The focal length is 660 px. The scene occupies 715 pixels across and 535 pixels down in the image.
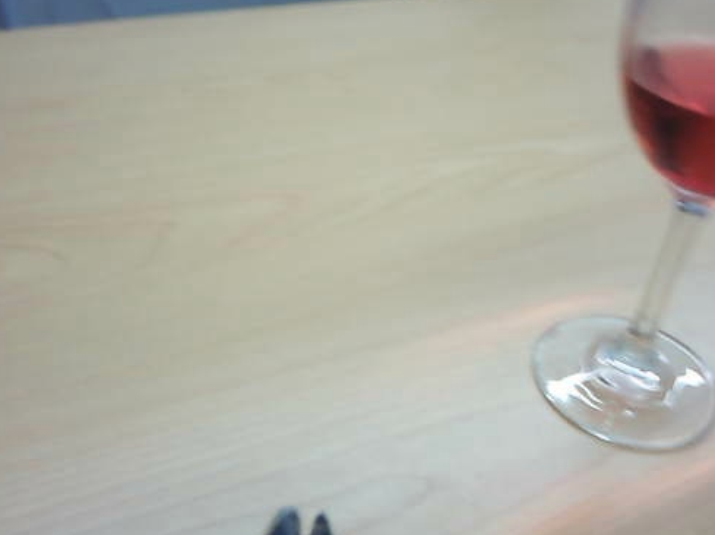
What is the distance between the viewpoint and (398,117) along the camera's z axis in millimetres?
484

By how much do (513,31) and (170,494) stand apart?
55.8 cm

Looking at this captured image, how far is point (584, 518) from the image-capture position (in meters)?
0.228

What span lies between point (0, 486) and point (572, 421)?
0.696 feet

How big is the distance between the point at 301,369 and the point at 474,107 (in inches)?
11.66

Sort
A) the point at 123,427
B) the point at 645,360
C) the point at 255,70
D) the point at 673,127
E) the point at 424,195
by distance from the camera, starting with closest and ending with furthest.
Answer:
1. the point at 673,127
2. the point at 123,427
3. the point at 645,360
4. the point at 424,195
5. the point at 255,70

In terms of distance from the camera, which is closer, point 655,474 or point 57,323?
point 655,474

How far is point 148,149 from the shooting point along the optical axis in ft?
1.429

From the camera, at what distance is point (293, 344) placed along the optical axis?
0.964 ft

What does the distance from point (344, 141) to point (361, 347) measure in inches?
7.88

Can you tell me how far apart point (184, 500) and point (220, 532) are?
0.73 inches

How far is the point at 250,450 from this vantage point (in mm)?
248

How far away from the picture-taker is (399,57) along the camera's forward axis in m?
0.581

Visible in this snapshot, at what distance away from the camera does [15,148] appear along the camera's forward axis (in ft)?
1.423

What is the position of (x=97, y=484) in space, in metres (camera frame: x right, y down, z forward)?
(-0.092, 0.077, 0.236)

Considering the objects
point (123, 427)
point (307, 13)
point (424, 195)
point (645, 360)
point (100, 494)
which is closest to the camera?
point (100, 494)

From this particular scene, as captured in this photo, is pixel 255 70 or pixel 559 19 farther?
pixel 559 19

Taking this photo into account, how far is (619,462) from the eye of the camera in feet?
0.807

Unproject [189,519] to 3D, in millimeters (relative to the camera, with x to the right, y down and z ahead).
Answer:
(-57, 85, 226)

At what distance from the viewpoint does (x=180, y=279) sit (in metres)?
0.329

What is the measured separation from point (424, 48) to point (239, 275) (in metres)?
0.356

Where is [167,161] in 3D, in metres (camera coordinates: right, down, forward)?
(-0.120, -0.067, 0.423)

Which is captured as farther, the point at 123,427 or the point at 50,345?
the point at 50,345
